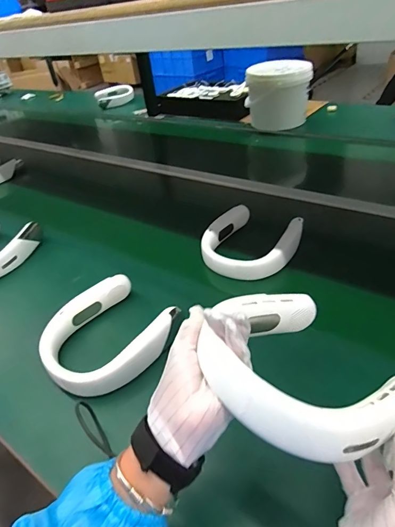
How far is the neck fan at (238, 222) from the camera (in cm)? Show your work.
Edges: (200, 243), (299, 243)
Actual span ≈ 20.5 cm
Apparent span = 299 - 200 = 99 px
Focal length ≈ 370 px
Depth = focal length × actual span / apparent span = 370 × 20.5 / 99 = 76.6 cm
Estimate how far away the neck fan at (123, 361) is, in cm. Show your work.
Edges: (175, 306), (83, 397)
Actual span ≈ 21.0 cm
Apparent span = √((175 - 83)² + (397 - 306)²) = 129 px
Depth = focal length × actual span / apparent span = 370 × 21.0 / 129 = 60.2 cm
